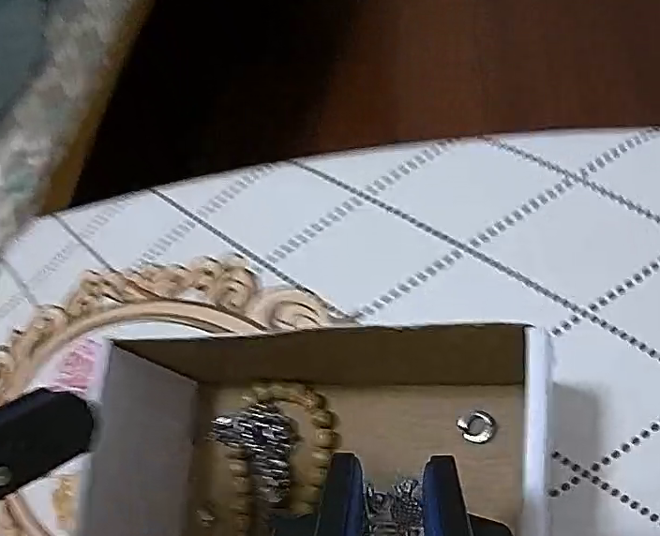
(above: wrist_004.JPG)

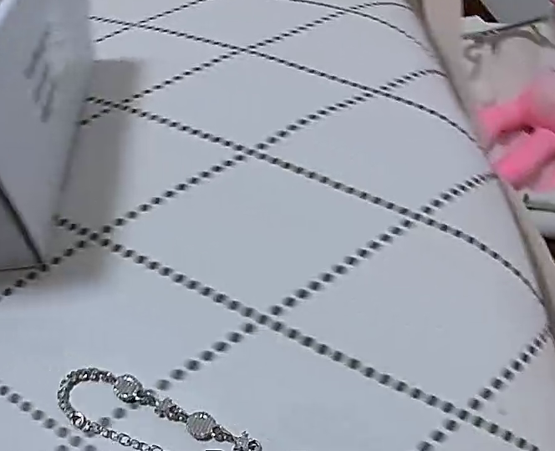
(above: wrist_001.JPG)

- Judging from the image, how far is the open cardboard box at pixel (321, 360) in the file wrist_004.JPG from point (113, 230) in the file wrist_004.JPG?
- 21.3 cm or so.
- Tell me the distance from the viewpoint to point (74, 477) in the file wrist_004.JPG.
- I'd say 30.6 cm.
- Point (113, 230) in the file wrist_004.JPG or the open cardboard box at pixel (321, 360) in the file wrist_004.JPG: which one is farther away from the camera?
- point (113, 230) in the file wrist_004.JPG
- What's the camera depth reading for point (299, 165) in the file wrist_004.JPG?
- Looks like 32.4 cm.
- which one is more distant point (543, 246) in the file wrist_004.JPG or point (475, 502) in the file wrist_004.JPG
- That's point (543, 246) in the file wrist_004.JPG.
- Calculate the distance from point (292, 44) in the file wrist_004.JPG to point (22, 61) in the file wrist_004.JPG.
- My estimate is 64.8 cm.
